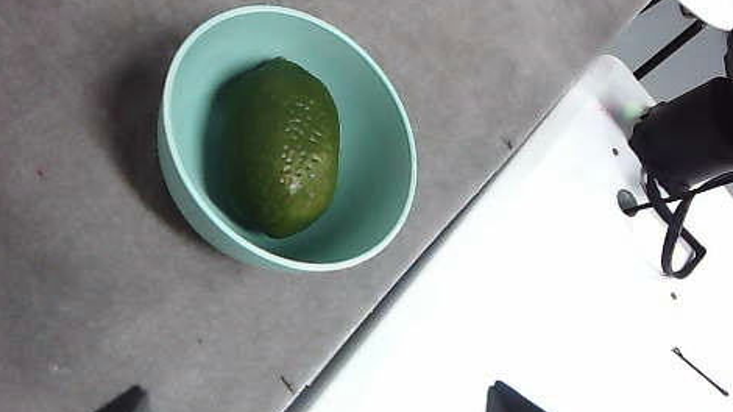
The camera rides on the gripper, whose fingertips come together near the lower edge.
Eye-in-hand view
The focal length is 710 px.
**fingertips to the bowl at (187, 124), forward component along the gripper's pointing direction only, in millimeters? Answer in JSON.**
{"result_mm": 221}

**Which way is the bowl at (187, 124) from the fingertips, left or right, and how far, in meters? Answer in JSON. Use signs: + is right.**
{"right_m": -0.063}

